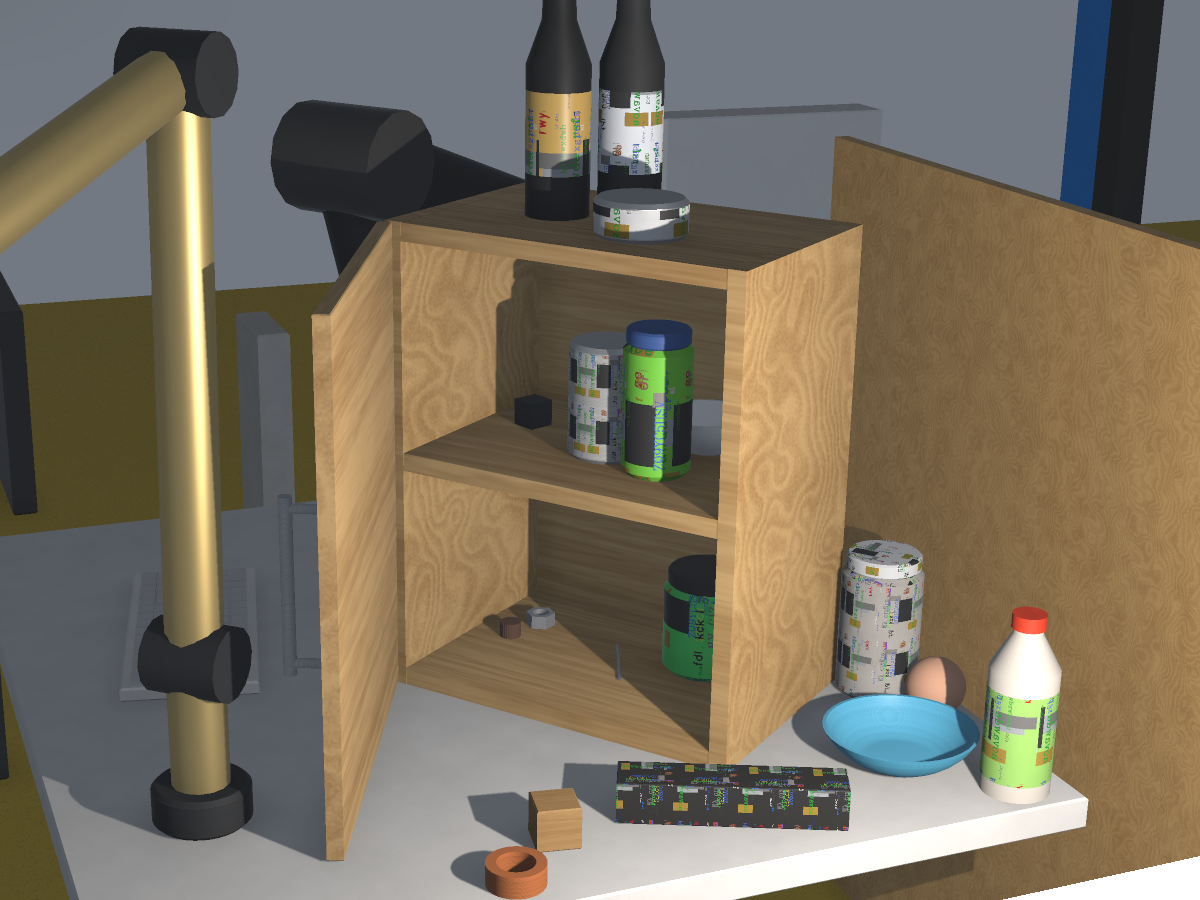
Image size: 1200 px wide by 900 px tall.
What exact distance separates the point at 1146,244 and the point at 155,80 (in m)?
1.047

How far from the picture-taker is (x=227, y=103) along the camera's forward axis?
1467 millimetres

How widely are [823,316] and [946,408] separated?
655 mm

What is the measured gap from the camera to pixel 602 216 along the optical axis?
5.546 ft

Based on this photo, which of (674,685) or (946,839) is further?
(674,685)

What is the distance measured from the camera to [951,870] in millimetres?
2456

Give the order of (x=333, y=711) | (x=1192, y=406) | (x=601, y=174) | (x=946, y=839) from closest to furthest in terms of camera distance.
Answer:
(x=333, y=711) < (x=946, y=839) < (x=601, y=174) < (x=1192, y=406)

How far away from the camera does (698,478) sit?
177.0 centimetres

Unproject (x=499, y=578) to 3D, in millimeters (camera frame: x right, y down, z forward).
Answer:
(-104, 133, 2015)

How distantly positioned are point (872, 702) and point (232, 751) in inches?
23.16

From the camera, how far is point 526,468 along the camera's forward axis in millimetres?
1788

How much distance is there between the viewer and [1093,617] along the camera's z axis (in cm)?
212.4

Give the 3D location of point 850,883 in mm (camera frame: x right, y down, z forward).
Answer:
(348, 603, 2712)

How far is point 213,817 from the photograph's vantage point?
5.228 feet

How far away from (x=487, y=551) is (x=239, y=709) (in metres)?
0.305

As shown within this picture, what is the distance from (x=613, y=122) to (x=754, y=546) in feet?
1.337

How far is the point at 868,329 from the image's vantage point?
8.234 ft

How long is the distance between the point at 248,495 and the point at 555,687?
206.5cm

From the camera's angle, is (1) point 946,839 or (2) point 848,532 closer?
(1) point 946,839

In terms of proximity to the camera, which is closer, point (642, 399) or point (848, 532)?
point (642, 399)

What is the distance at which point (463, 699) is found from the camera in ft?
6.117

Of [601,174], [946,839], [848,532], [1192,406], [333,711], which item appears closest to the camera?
[333,711]

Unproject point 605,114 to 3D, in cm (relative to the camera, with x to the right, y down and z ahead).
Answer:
(0.5, -30.6, 177.6)
